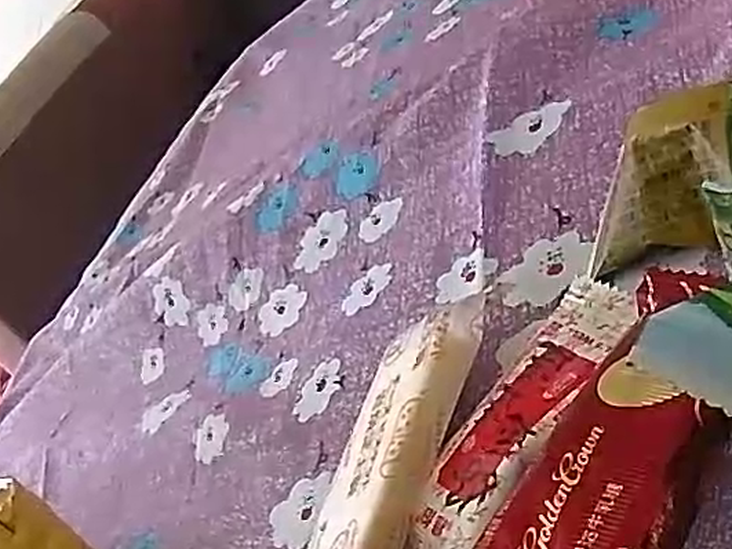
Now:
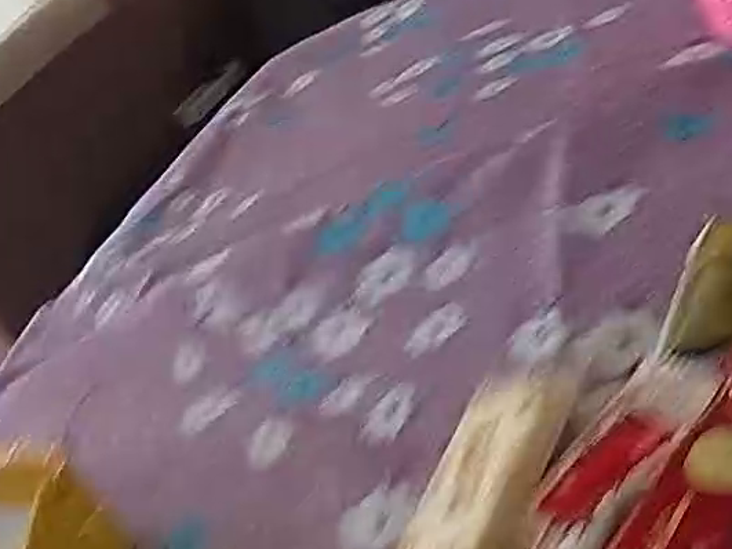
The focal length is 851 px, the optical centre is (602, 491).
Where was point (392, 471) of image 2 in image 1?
[318, 451]
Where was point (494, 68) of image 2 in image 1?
[446, 7]
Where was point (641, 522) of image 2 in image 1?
[542, 476]
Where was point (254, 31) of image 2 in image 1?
[260, 26]
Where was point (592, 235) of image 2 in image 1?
[521, 156]
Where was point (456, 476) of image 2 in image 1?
[361, 447]
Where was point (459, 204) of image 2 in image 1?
[390, 149]
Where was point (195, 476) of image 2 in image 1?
[150, 485]
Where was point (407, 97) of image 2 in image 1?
[365, 54]
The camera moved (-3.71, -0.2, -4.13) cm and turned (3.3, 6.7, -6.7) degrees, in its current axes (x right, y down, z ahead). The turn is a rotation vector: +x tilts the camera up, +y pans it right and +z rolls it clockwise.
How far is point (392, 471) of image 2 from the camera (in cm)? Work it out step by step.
Same point in image 1: (318, 451)
Lens distortion: too large to triangulate
Estimated depth ~ 25.0 cm
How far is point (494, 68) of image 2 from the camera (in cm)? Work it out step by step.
Same point in image 1: (446, 7)
Lens distortion: too large to triangulate
Estimated depth ~ 42.1 cm
